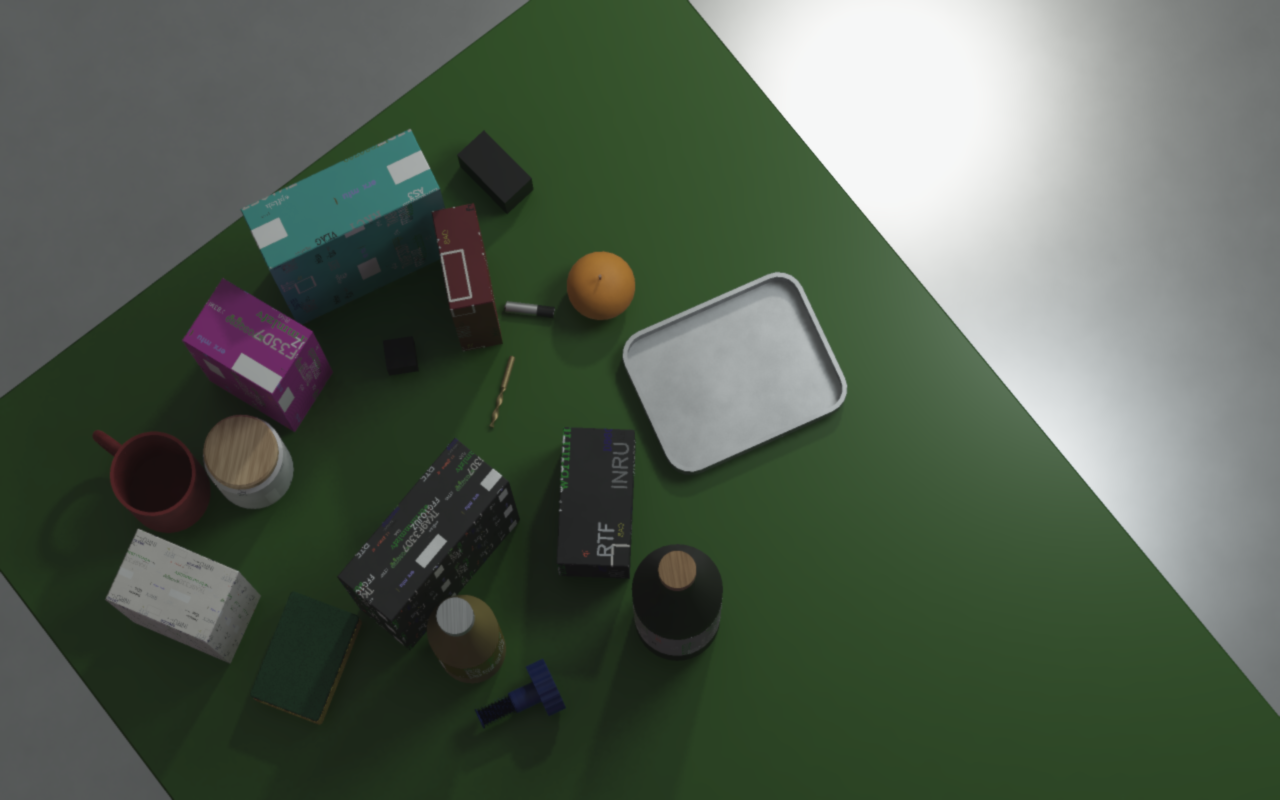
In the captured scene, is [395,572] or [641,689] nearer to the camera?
[395,572]

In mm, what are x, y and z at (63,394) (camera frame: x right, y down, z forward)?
(-519, -5, 2967)

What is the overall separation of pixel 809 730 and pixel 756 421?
280 millimetres

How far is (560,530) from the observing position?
112.71 inches

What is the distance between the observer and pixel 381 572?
8.949 ft

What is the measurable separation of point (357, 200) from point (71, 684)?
1.21 m

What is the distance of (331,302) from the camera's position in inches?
116.23

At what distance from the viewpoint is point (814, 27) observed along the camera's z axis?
3.94 meters

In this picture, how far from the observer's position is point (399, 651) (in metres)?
2.92

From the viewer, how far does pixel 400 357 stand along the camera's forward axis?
2943 mm

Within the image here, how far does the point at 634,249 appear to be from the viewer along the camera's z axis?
298.8cm

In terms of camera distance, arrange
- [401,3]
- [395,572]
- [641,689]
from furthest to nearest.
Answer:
[401,3]
[641,689]
[395,572]

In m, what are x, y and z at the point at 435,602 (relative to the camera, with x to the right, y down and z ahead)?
(-0.177, 0.175, 2.851)

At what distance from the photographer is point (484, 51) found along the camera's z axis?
3.03 metres

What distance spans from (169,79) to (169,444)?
112.5 cm

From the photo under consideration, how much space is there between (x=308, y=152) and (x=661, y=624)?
1.35m

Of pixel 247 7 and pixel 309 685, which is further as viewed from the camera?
pixel 247 7
